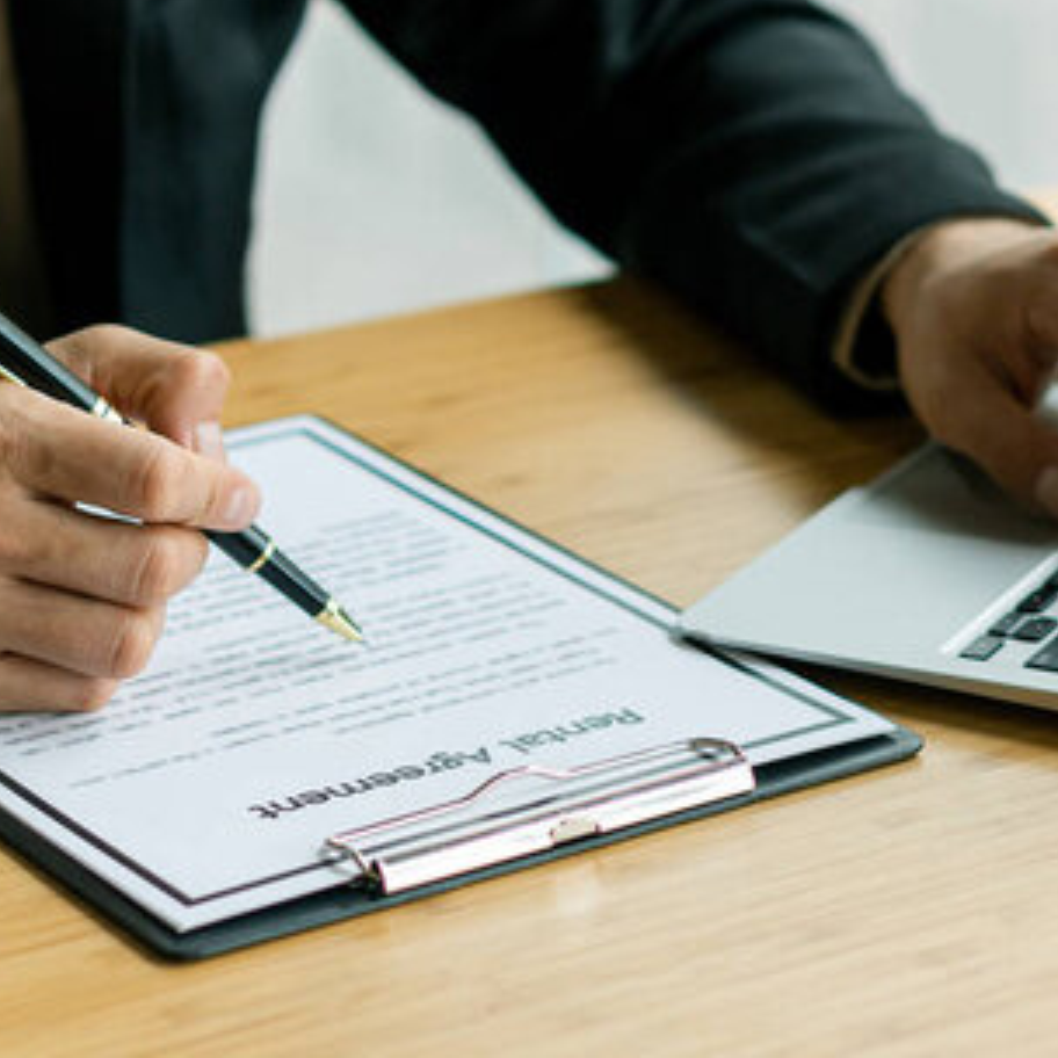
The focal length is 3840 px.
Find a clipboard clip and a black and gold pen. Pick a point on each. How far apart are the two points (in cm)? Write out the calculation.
Clipboard clip: pixel (541, 812), depth ≈ 93.8 cm
Black and gold pen: pixel (74, 391), depth ≈ 101.3 cm
Difference across the image ≈ 16.2 cm
Depth difference = 101.3 − 93.8 = 7.5 cm
Straight-line distance = √(difference across the image² + depth difference²) = √(16.2² + 7.5²) = 17.9 cm
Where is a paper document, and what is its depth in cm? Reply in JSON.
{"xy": [349, 711], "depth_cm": 99.6}
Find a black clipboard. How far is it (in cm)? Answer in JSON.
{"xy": [391, 837], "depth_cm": 92.7}
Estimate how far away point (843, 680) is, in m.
1.02
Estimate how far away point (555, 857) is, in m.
0.94
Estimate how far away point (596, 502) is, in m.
1.16
